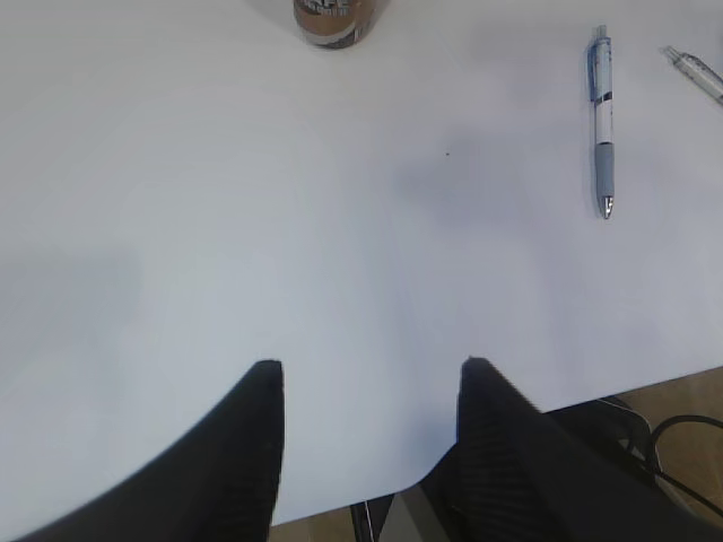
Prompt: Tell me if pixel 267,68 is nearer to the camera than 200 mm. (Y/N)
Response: N

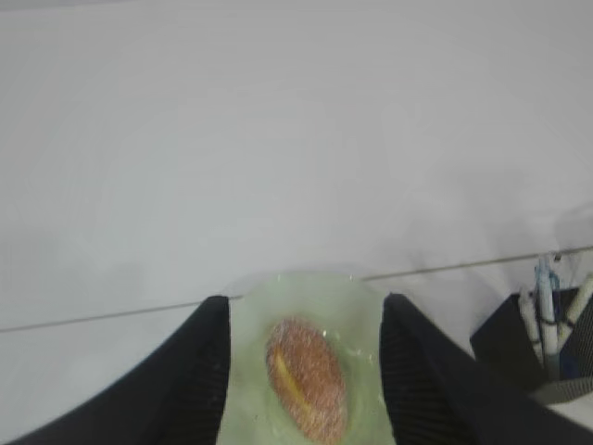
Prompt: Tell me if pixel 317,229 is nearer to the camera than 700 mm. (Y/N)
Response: Y

